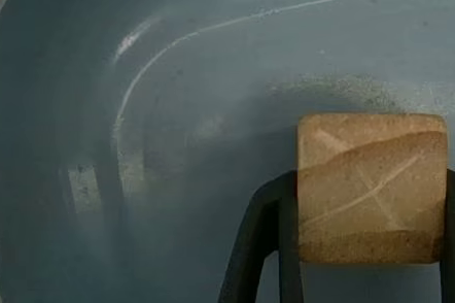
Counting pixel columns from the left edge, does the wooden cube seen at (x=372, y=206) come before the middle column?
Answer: No
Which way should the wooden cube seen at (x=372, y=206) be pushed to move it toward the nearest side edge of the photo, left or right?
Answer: Right
